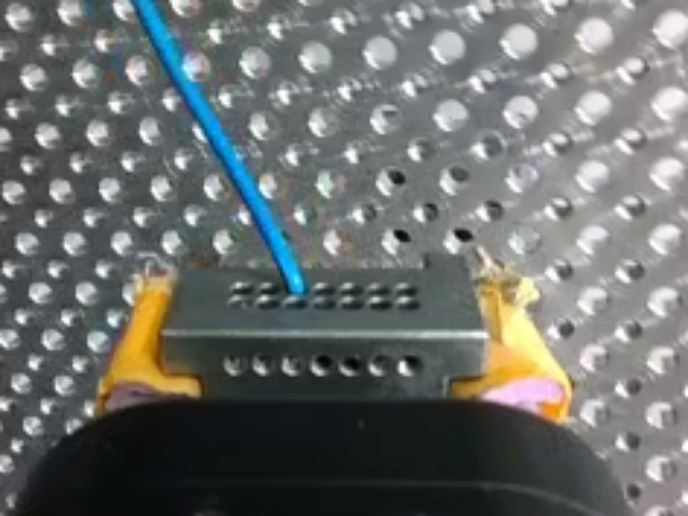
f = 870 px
**What's the depth to point (80, 153) in cm?**
29.9

**Range to the connector near (327, 313) in cm?**
12.5

**Between point (558, 217) and point (27, 220), which is further from where the shot was taken?**
point (27, 220)

**How far into the scene is point (246, 292), counting from the camera in cm?**
13.0

**Please report the distance between the lens and point (680, 348). I need it in cm.**
26.8

**what is distance of point (348, 441) to the camera
I need it in cm.**
8.4

**I'd like to know the distance between point (246, 292) and the connector near (327, 313). I need it in cm.**
1.3

